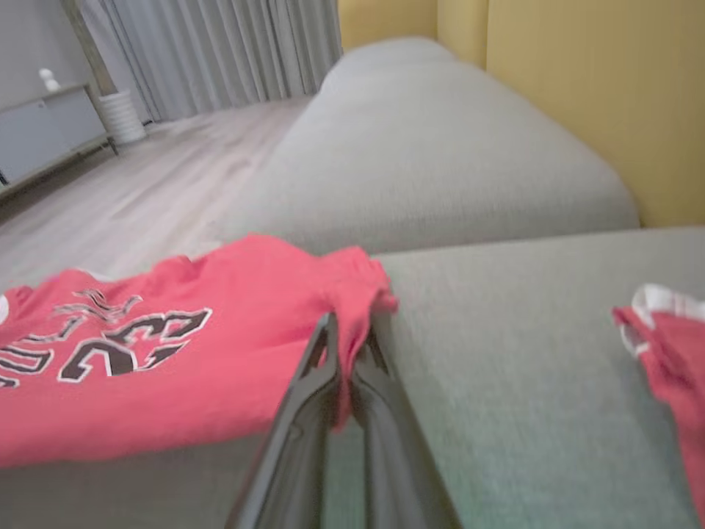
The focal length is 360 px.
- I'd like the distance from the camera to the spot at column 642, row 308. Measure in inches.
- approx. 6.6 inches
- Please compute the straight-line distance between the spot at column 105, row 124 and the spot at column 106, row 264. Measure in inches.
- approx. 73.7 inches
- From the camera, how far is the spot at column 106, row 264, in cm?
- approx. 121.8 centimetres
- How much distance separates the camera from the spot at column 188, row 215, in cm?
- approx. 144.7 centimetres
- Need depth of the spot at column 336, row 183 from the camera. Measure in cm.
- approx. 51.0 centimetres
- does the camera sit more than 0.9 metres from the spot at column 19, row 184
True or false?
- true
